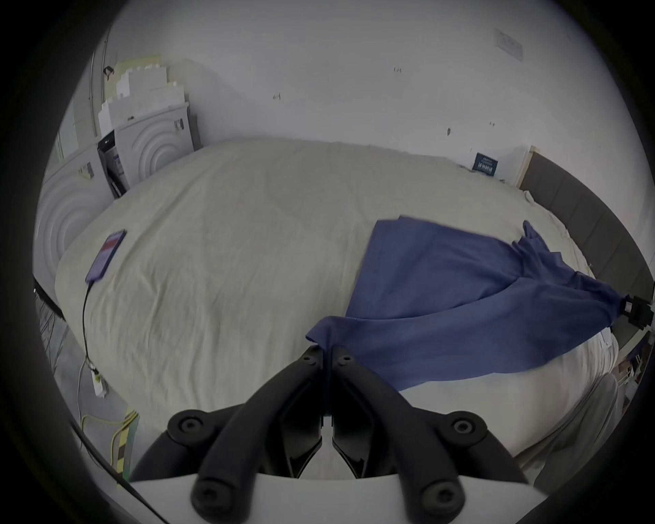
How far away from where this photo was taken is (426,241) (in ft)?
0.972

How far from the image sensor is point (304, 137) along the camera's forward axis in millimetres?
971

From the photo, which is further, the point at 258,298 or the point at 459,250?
the point at 459,250

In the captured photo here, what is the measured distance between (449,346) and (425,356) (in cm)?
3.6

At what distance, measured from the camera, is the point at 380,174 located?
523 mm

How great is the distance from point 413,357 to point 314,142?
3.269 ft

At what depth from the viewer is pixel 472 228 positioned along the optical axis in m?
0.365

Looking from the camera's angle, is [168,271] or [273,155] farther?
[273,155]

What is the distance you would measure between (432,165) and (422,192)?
1.257 ft

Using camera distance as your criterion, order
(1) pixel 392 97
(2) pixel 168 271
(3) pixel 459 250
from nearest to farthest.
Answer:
(2) pixel 168 271 → (3) pixel 459 250 → (1) pixel 392 97

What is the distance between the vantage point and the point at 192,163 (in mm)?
612

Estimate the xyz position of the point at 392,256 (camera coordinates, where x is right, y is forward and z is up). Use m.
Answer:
(0.093, 0.272, 0.009)

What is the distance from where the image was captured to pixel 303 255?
0.279 meters

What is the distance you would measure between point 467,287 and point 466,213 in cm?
29.2

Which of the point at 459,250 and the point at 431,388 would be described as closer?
the point at 431,388

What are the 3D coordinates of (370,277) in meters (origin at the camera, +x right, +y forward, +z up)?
(0.055, 0.248, -0.019)

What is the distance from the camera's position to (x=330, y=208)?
0.367 meters

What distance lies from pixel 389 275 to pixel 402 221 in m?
0.138

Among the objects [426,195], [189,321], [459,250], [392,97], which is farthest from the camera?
[392,97]

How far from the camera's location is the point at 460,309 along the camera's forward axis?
0.199 meters

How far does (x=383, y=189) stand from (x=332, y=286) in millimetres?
318

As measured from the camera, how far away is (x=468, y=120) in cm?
69.7

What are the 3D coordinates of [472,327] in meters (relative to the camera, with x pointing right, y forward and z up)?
(0.175, 0.184, -0.079)
